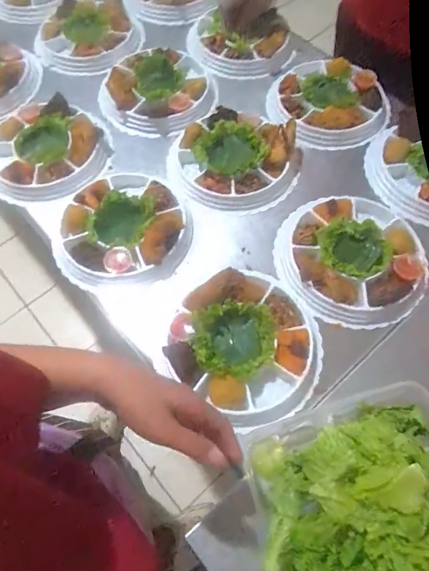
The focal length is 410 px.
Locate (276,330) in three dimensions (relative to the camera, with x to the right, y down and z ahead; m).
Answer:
(0.085, 0.061, 0.564)

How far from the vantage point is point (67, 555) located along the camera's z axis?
27.5 centimetres

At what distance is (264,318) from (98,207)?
312 mm

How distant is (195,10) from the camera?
2.950 feet

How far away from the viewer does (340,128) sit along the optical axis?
744mm

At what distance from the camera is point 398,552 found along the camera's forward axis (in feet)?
1.23

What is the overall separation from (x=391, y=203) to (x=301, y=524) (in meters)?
0.51

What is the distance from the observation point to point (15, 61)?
0.82m

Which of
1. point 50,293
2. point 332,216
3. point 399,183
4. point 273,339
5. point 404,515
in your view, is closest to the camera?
point 404,515

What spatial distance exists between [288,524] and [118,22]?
0.96 m

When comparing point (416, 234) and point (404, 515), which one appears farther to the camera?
point (416, 234)

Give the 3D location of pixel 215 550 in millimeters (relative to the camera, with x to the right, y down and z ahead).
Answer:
(1, 293, 456)

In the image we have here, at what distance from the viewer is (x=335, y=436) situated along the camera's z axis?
430mm

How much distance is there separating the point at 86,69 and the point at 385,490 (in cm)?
90.5

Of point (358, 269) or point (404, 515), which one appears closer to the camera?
point (404, 515)

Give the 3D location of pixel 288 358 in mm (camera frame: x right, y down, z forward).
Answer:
(98, 96, 544)

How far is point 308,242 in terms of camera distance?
625 mm

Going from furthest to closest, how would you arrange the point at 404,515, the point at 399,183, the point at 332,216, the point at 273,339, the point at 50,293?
the point at 50,293 → the point at 399,183 → the point at 332,216 → the point at 273,339 → the point at 404,515

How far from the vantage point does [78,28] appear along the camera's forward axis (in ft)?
2.89

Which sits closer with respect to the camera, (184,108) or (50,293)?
(184,108)

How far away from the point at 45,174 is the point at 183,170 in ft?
0.75

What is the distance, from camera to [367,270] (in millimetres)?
607

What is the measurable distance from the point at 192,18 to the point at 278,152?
0.44m
